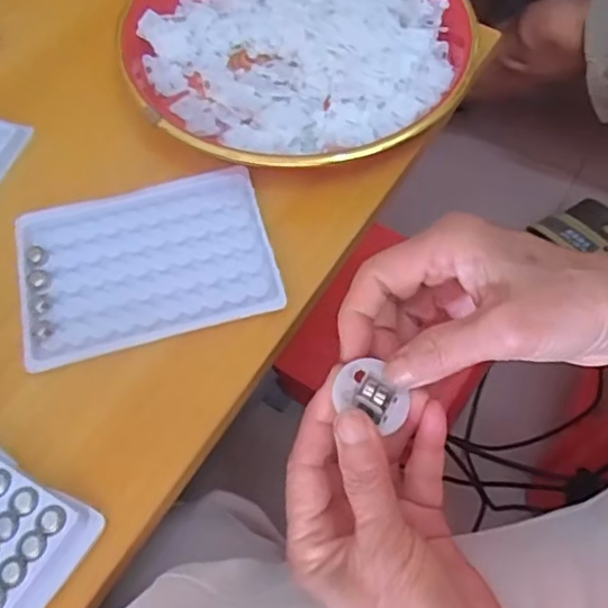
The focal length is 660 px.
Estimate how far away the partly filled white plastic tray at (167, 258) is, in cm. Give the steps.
Edge pixels: (20, 299), (268, 234)
Real span ~ 13.5 cm
Apparent span = sqrt((268 - 20)**2 + (299 - 234)**2) = 256 px
Depth = focal length * real span / apparent span = 660 * 13.5 / 256 = 34.8 cm
